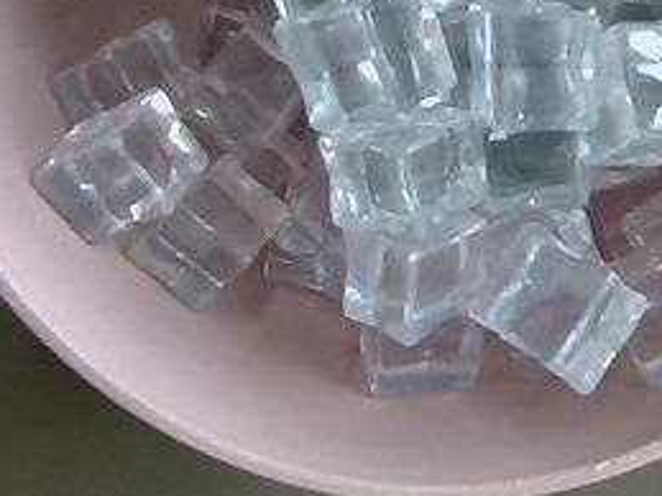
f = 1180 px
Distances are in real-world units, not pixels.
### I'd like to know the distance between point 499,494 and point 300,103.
3.7 inches

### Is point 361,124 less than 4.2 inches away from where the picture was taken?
no

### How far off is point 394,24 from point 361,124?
0.8 inches

